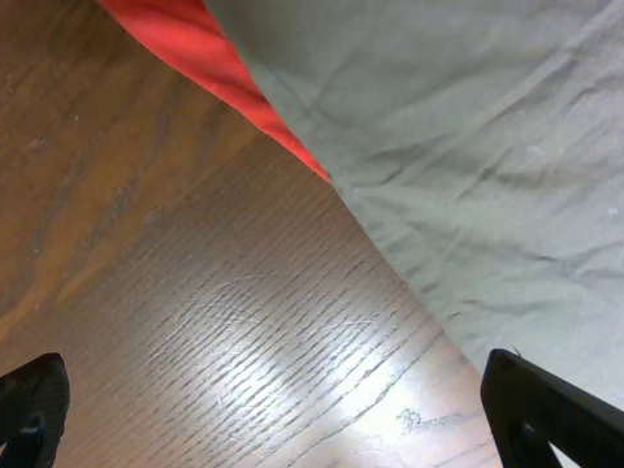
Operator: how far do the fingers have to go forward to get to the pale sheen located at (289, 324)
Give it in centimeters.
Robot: 11.7 centimetres.
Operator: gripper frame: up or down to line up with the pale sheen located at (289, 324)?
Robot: Down.
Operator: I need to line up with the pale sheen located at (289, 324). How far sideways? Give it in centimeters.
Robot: Right 0.9 centimetres.
